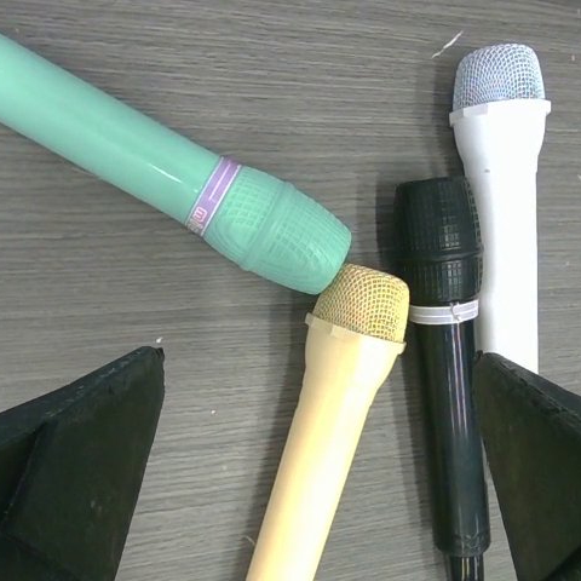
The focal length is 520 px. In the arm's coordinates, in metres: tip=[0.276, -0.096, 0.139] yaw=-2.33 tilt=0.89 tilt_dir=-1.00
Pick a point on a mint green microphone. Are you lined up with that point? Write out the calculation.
Mint green microphone: pixel (241, 208)
Going straight down, the gripper lands at: (251, 324)
Gap right in the image ~ -0.010 m
Gap up in the image ~ 0.053 m
Image right, in the arm's axes = (cos(yaw), sin(yaw)) = (cos(-2.33), sin(-2.33)) = (-0.688, -0.725)
Image up, in the arm's axes = (-sin(yaw), cos(yaw)) = (0.725, -0.688)
Move = gap right * image right + gap up * image up = -0.010 * (-0.688, -0.725) + 0.053 * (0.725, -0.688) = (0.045, -0.029) m
Goal = tip + move = (0.276, -0.096) + (0.045, -0.029) = (0.321, -0.125) m
Length of the move = sqrt(0.045**2 + (-0.029)**2) = 0.054 m
Lined up (within 0.02 m)? 0.054 >= 0.02, so no
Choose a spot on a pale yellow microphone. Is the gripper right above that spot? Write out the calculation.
Pale yellow microphone: pixel (358, 315)
Going straight down, the gripper lands at: (251, 324)
Gap right in the image ~ 0.042 m
Gap up in the image ~ 0.007 m
Image right, in the arm's axes = (cos(yaw), sin(yaw)) = (cos(-2.33), sin(-2.33)) = (-0.688, -0.725)
Image up, in the arm's axes = (-sin(yaw), cos(yaw)) = (0.725, -0.688)
Move = gap right * image right + gap up * image up = 0.042 * (-0.688, -0.725) + 0.007 * (0.725, -0.688) = (-0.024, -0.035) m
Goal = tip + move = (0.276, -0.096) + (-0.024, -0.035) = (0.252, -0.131) m
Length of the move = sqrt((-0.024)**2 + (-0.035)**2) = 0.042 m
Lined up (within 0.02 m)? 0.042 >= 0.02, so no
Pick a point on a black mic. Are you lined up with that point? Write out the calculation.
Black mic: pixel (433, 211)
Going straight down, the gripper lands at: (251, 324)
Gap right in the image ~ 0.081 m
Gap up in the image ~ 0.055 m
Image right, in the arm's axes = (cos(yaw), sin(yaw)) = (cos(-2.33), sin(-2.33)) = (-0.688, -0.725)
Image up, in the arm's axes = (-sin(yaw), cos(yaw)) = (0.725, -0.688)
Move = gap right * image right + gap up * image up = 0.081 * (-0.688, -0.725) + 0.055 * (0.725, -0.688) = (-0.016, -0.097) m
Goal = tip + move = (0.276, -0.096) + (-0.016, -0.097) = (0.260, -0.193) m
Length of the move = sqrt((-0.016)**2 + (-0.097)**2) = 0.098 m
Lined up (within 0.02 m)? 0.098 >= 0.02, so no
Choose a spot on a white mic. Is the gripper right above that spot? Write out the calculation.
White mic: pixel (501, 105)
Going straight down, the gripper lands at: (251, 324)
Gap right in the image ~ 0.113 m
Gap up in the image ~ 0.106 m
Image right, in the arm's axes = (cos(yaw), sin(yaw)) = (cos(-2.33), sin(-2.33)) = (-0.688, -0.725)
Image up, in the arm's axes = (-sin(yaw), cos(yaw)) = (0.725, -0.688)
Move = gap right * image right + gap up * image up = 0.113 * (-0.688, -0.725) + 0.106 * (0.725, -0.688) = (-0.001, -0.155) m
Goal = tip + move = (0.276, -0.096) + (-0.001, -0.155) = (0.275, -0.251) m
Length of the move = sqrt((-0.001)**2 + (-0.155)**2) = 0.155 m
Lined up (within 0.02 m)? 0.155 >= 0.02, so no
